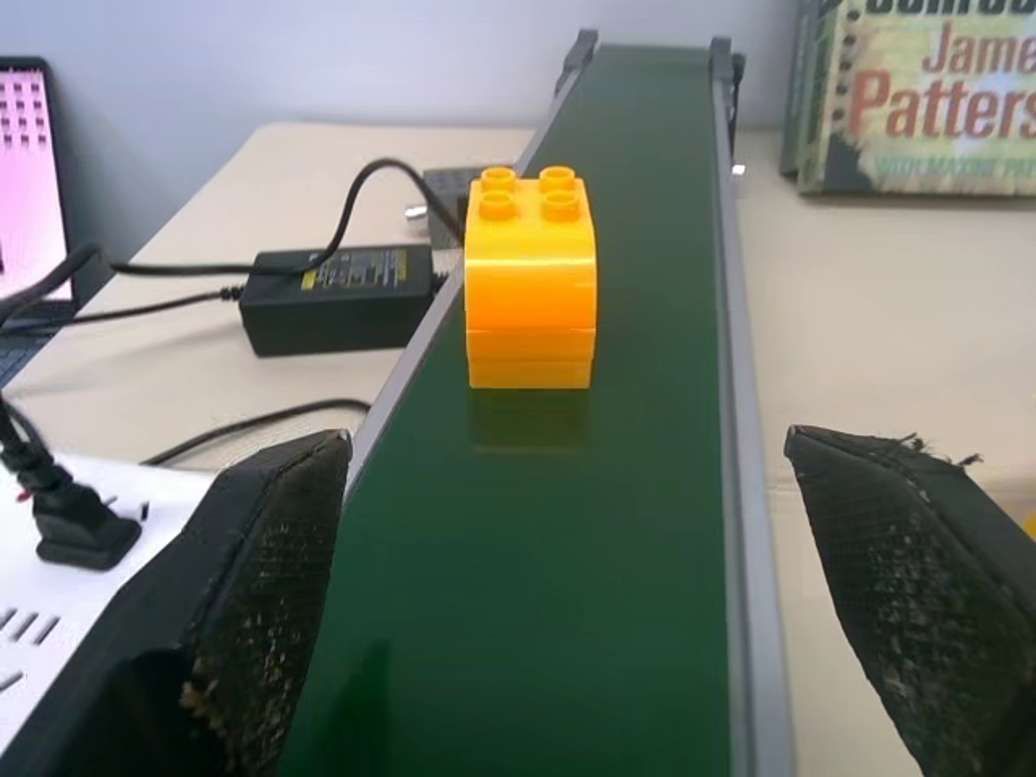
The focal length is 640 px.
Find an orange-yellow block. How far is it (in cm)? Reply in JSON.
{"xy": [530, 246], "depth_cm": 14.7}
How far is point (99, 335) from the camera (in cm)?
31.4
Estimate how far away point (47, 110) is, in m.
0.54
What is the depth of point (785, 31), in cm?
47.9
